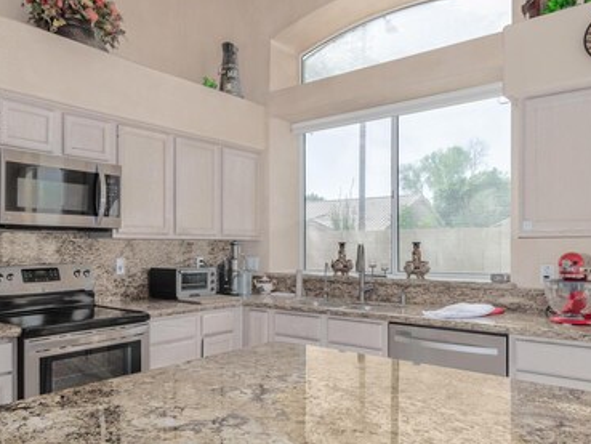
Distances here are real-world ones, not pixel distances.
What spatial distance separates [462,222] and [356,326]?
1194 mm

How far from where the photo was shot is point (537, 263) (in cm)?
339

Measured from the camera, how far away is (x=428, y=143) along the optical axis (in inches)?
163

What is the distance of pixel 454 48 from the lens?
3666 mm

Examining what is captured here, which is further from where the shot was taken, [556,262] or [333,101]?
[333,101]

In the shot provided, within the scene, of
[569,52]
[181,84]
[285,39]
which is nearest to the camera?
[569,52]

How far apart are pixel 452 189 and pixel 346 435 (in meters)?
3.24

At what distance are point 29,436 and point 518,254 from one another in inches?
126

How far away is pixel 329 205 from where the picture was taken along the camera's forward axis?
4.67 metres

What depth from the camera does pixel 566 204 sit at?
3072 millimetres

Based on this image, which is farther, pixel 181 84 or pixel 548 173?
pixel 181 84

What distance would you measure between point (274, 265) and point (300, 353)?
9.28 ft

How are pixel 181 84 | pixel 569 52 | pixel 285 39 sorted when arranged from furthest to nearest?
pixel 285 39 > pixel 181 84 > pixel 569 52

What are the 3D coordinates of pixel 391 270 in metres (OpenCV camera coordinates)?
(0.74, 0.39, 4.20)

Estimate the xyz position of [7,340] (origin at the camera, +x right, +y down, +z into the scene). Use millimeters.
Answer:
(-1406, 577, 2333)

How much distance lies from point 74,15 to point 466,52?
2494mm

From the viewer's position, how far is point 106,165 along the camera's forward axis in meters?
3.22

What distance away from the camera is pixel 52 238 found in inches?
129

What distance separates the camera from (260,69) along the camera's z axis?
4.74m

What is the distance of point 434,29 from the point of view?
4294 millimetres

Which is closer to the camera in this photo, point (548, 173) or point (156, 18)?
point (548, 173)

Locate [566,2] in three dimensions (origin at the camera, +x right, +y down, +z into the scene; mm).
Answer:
(1461, -1197, 3139)

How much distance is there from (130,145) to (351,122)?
6.27 ft
